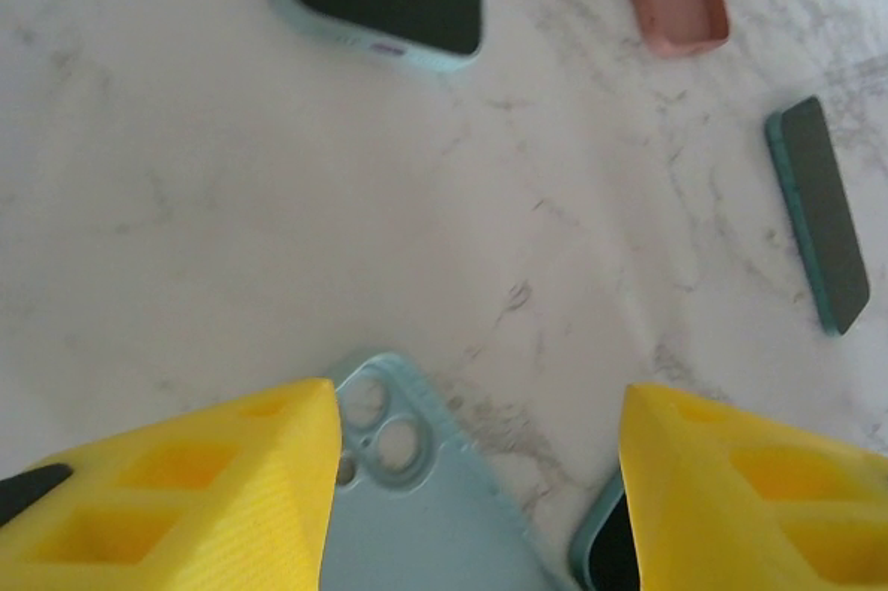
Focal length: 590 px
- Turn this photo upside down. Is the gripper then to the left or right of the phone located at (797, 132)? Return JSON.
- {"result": "right"}
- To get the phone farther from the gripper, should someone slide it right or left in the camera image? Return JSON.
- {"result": "right"}
